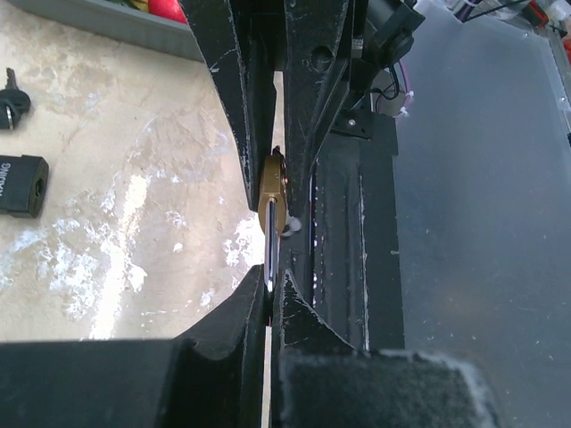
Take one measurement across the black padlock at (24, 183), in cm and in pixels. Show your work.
True size ≈ 5.7 cm
Edges: (24, 155), (24, 217)
Size in the image = 217 - 155 = 62 px
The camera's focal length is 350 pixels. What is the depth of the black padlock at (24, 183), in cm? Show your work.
Distance from the camera = focal length * true size / size in the image = 350 * 5.7 / 62 = 32.2 cm
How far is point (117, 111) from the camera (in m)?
0.386
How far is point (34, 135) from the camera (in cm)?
34.7
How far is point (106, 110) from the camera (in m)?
0.382
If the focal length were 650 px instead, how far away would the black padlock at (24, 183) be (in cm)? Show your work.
Distance from the camera = focal length * true size / size in the image = 650 * 5.7 / 62 = 59.8 cm
